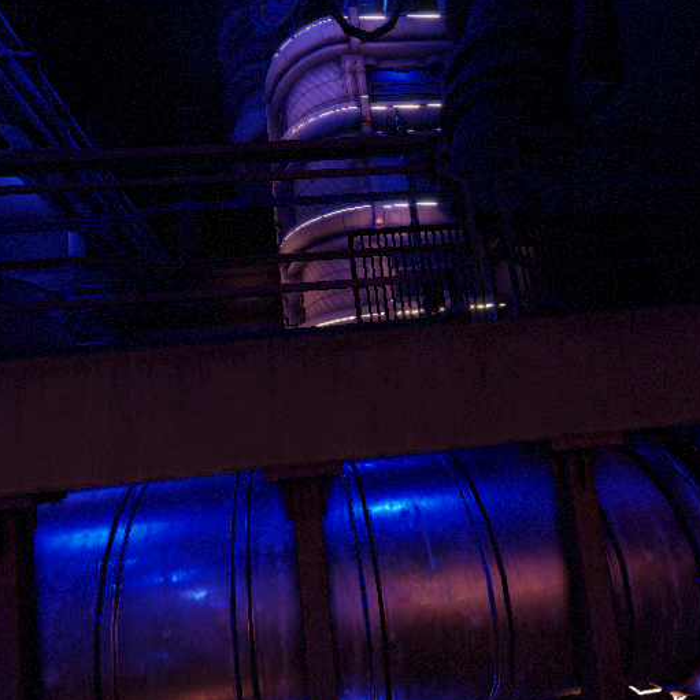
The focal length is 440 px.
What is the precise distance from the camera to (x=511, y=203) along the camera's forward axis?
1031 cm

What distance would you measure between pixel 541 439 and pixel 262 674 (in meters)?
1.94

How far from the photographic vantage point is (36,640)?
82.5 inches

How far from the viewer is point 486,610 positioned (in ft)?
8.03

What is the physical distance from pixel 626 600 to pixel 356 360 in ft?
6.84

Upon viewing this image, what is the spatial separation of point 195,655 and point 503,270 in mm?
18649

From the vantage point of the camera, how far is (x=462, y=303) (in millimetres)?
2645

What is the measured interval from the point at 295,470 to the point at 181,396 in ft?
2.25

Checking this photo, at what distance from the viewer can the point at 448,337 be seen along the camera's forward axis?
2402mm

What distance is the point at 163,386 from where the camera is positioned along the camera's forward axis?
2.15 meters

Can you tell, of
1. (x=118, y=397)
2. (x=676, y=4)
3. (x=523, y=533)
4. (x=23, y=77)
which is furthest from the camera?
(x=23, y=77)

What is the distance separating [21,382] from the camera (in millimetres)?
2068

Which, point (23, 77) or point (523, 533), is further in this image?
point (23, 77)

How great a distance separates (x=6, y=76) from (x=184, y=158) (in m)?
16.2

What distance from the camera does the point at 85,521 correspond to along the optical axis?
253cm

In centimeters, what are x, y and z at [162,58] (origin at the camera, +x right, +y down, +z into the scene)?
(-2305, -3547, 5360)

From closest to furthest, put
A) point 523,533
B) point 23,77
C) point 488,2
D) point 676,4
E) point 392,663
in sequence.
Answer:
point 392,663 < point 523,533 < point 676,4 < point 488,2 < point 23,77

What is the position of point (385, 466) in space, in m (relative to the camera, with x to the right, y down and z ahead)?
(0.24, 0.82, 3.03)

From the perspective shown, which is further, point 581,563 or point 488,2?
point 488,2

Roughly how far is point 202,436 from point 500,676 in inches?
84.8

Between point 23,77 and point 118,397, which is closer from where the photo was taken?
point 118,397

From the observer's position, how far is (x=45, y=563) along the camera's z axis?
91.2 inches

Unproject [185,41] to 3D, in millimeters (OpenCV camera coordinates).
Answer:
(-20431, -37868, 54442)
